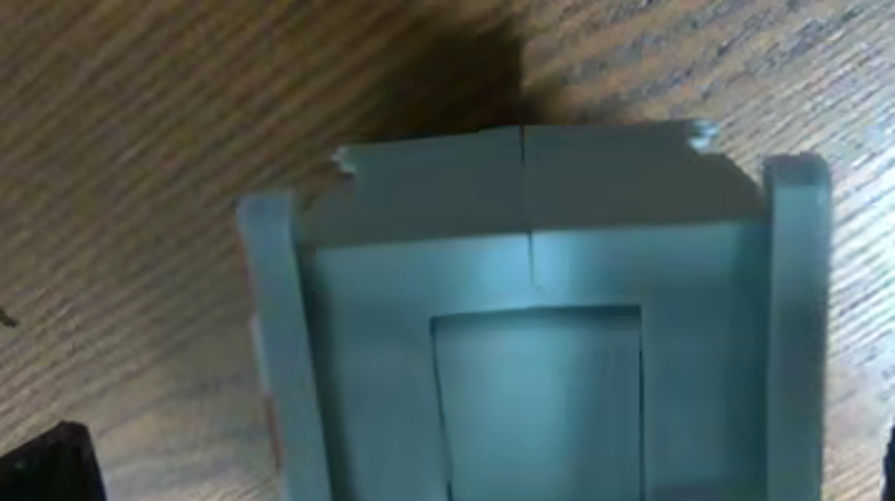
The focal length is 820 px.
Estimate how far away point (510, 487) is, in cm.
7.3
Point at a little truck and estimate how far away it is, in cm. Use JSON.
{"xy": [530, 379], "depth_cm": 7.1}
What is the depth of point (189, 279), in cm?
13.6
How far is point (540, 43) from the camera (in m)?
0.124
